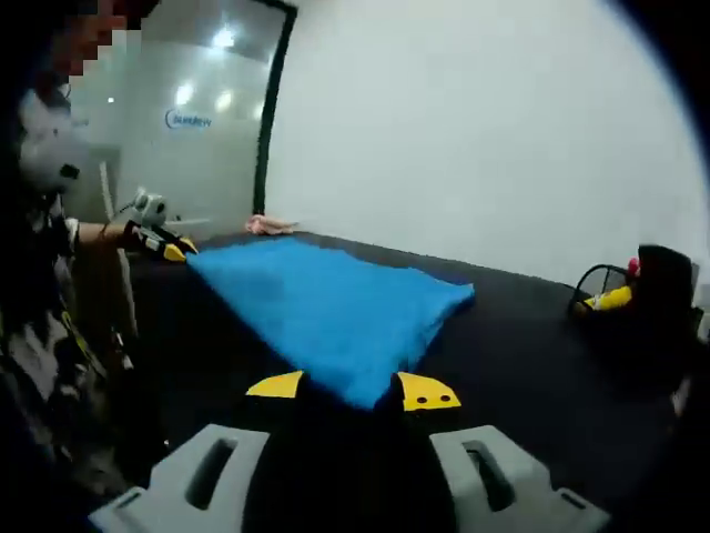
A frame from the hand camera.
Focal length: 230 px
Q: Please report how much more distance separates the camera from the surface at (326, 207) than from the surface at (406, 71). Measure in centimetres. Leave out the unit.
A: 31.2
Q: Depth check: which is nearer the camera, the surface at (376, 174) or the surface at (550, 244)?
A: surface at (550, 244)
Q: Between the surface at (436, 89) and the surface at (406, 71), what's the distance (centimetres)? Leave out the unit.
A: 14.5
